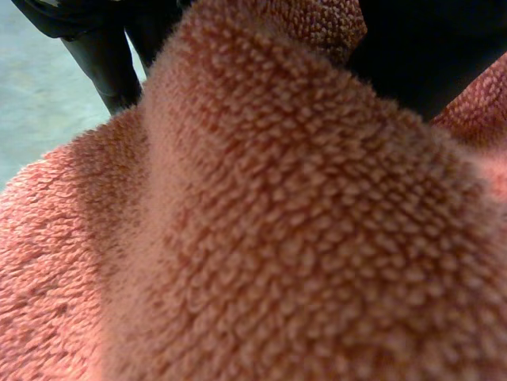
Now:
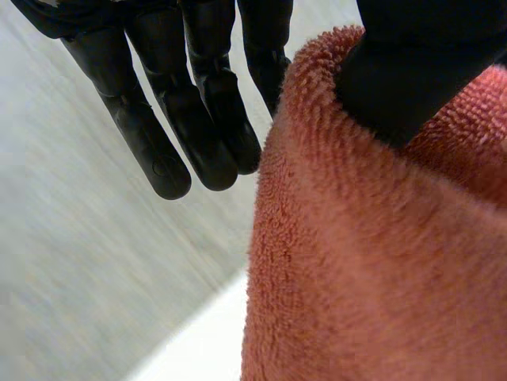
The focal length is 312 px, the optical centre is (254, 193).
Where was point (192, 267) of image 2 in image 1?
out of view
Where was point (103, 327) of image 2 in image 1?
out of view
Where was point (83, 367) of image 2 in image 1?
out of view
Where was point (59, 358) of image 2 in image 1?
out of view
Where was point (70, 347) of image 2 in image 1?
out of view
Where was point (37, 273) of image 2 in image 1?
out of view
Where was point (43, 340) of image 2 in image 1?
out of view
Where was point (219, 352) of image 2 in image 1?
out of view
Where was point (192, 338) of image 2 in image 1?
out of view
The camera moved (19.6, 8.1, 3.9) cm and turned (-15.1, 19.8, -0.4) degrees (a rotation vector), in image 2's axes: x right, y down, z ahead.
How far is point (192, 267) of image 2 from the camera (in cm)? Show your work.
Match in image 1: out of view, so can't triangulate
Depth ≈ 62.5 cm
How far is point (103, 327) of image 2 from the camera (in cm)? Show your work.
Match in image 1: out of view, so can't triangulate
Depth ≈ 55.1 cm
